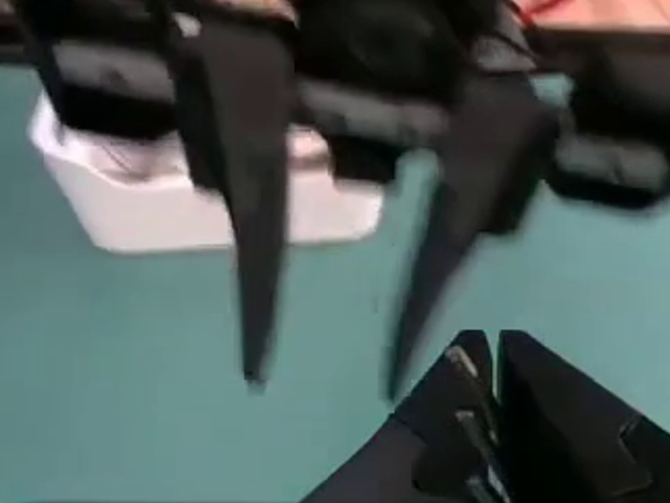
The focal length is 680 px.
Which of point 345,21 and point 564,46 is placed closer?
point 345,21

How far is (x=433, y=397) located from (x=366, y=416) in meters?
0.28

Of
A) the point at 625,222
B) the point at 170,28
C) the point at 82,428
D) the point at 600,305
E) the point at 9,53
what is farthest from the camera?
the point at 9,53

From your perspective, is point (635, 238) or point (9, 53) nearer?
point (635, 238)

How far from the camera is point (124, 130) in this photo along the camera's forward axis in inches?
8.16

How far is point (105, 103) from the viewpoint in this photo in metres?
0.20

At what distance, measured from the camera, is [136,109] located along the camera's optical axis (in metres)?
0.20

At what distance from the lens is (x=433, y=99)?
18.4 centimetres

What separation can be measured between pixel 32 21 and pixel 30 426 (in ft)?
0.77

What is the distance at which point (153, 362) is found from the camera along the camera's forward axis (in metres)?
0.38

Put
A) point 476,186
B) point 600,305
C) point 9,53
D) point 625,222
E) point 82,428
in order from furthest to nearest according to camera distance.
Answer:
point 9,53, point 625,222, point 600,305, point 82,428, point 476,186

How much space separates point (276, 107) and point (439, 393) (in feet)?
0.33

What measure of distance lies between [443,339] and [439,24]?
235 mm

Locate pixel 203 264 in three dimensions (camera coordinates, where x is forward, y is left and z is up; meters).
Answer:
(0.421, 0.076, -0.007)

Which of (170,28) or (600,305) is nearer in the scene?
(170,28)

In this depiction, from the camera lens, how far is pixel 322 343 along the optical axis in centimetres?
38.2

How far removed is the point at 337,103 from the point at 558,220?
0.980ft

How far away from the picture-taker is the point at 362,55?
0.18m

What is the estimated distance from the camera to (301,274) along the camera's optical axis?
16.37 inches

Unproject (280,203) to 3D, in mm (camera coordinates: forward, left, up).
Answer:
(160, 12, 11)

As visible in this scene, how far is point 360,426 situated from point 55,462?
0.14 metres

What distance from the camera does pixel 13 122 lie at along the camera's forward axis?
50.8 cm

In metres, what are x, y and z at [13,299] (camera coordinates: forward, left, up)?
(0.404, 0.174, -0.026)
